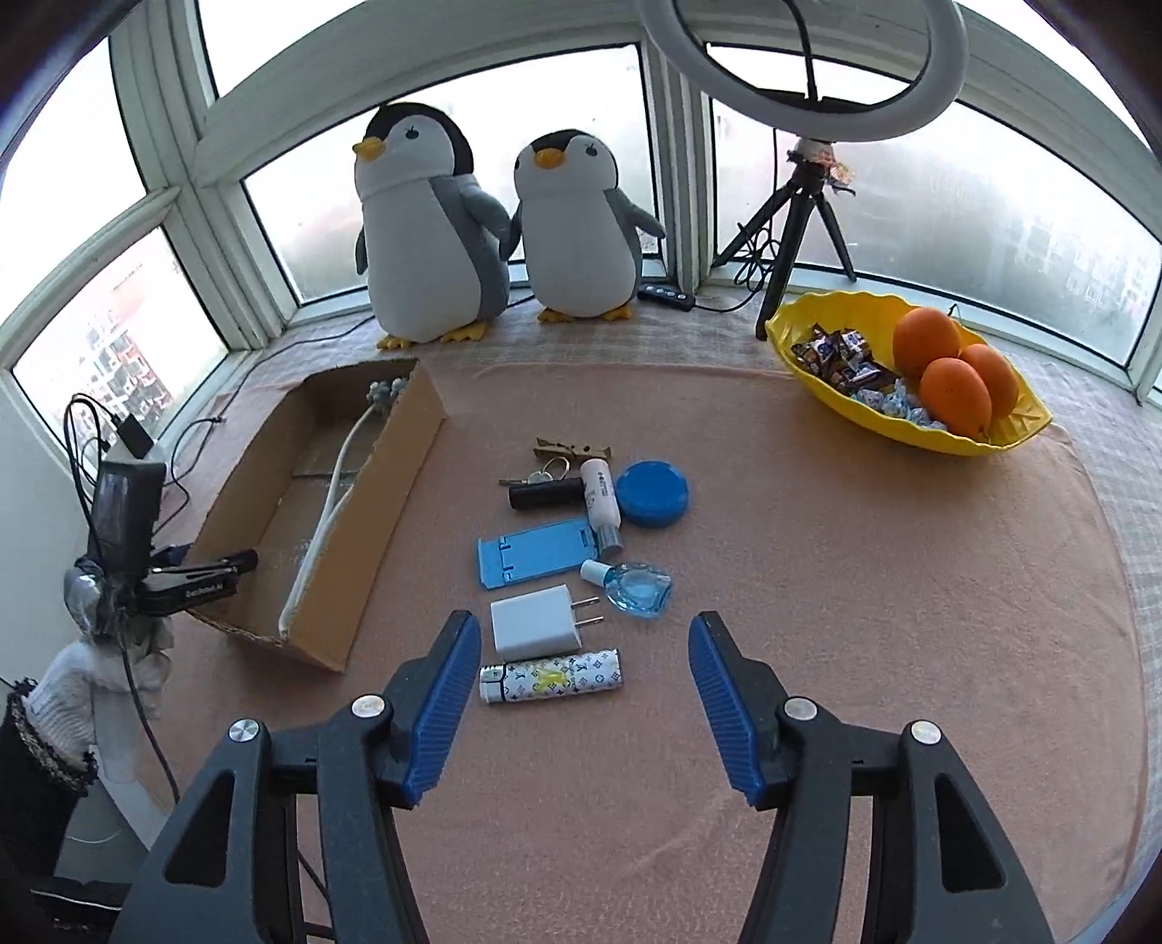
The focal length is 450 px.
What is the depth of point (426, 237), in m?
0.395
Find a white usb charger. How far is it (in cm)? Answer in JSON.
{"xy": [530, 624], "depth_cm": 24.7}
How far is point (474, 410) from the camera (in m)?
0.397
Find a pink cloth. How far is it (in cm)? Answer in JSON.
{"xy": [901, 584], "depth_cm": 24.0}
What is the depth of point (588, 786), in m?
0.205
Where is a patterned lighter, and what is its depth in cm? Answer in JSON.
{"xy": [579, 673], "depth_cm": 23.6}
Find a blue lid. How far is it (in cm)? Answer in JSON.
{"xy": [651, 493], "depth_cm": 29.8}
